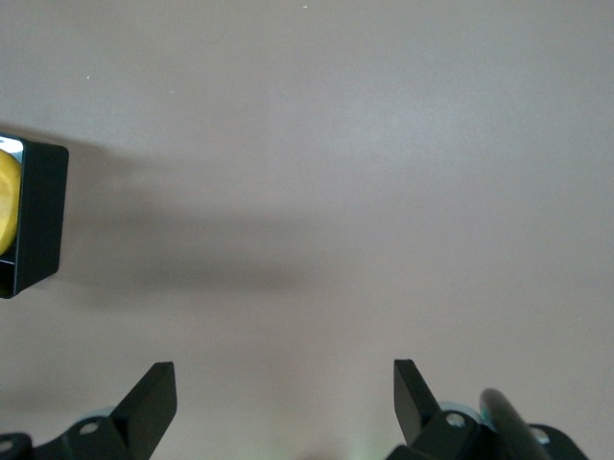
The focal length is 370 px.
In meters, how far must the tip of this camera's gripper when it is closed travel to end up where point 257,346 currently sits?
0.519

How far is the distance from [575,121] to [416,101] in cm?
24.2

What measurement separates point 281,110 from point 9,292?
1.647 feet

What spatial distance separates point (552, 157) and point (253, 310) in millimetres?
541

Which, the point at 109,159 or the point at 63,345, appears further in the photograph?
the point at 63,345

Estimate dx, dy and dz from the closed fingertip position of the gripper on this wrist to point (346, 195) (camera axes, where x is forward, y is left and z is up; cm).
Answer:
(43.7, -7.1, 11.7)

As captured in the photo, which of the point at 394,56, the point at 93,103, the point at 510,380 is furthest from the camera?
the point at 510,380

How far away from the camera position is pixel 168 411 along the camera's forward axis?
144 millimetres

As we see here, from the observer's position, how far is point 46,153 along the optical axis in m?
0.549

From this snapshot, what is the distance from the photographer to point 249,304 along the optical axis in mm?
643

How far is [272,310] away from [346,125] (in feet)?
1.088

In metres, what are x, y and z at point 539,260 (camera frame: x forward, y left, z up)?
(0.600, -0.375, -0.047)

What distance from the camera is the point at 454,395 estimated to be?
2.133ft

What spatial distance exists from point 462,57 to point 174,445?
2.765ft

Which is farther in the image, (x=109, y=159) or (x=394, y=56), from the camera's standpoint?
(x=109, y=159)

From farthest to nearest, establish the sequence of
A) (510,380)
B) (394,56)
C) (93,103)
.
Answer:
1. (510,380)
2. (93,103)
3. (394,56)

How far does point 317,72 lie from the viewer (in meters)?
0.570

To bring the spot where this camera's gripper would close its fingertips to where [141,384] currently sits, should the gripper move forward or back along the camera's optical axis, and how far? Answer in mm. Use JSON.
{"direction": "back", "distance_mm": 28}

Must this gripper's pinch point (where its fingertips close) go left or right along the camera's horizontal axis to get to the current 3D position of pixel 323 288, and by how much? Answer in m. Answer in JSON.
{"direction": "right", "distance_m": 0.035}

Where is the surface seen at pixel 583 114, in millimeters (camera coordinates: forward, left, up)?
(558, -417, 178)

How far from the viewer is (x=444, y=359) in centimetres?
64.0

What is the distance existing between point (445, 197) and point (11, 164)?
65.4cm

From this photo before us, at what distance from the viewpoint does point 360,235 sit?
0.610 metres

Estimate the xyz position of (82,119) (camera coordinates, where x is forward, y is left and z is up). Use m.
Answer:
(0.604, 0.372, 0.184)

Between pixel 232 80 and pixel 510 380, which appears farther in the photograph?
pixel 510 380

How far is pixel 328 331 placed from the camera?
0.643m

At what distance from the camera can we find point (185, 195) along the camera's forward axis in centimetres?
61.6
